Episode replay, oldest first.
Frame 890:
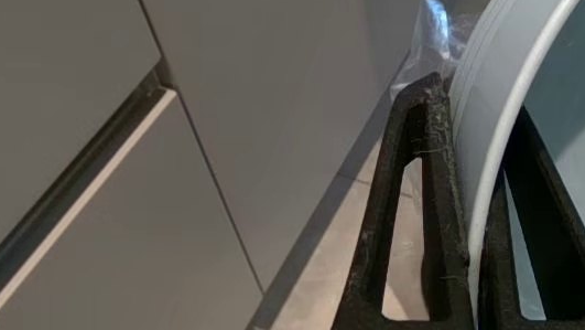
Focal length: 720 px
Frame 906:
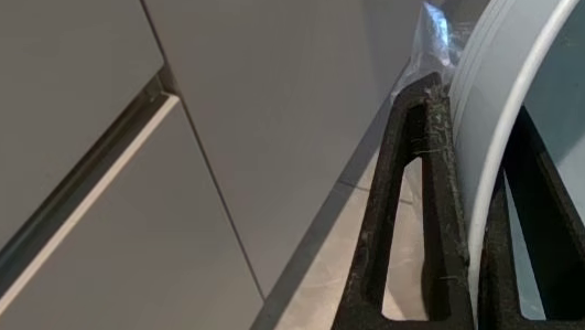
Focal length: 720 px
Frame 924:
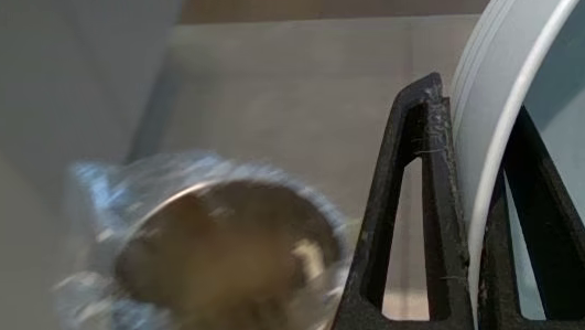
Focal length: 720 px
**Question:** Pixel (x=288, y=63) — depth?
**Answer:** 1.139 meters

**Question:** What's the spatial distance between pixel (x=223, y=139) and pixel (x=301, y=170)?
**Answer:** 0.131 meters

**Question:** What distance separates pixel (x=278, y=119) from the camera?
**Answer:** 1.065 meters

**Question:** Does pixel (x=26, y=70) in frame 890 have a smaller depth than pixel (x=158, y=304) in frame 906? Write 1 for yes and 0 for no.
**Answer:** 1

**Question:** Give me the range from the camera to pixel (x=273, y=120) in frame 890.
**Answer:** 0.686 meters

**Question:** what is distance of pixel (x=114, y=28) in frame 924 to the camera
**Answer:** 0.902 meters

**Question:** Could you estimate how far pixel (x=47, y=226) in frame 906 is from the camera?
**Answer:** 0.470 meters

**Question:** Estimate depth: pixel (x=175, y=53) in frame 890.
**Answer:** 0.524 meters

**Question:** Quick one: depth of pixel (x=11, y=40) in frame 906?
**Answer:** 0.402 meters

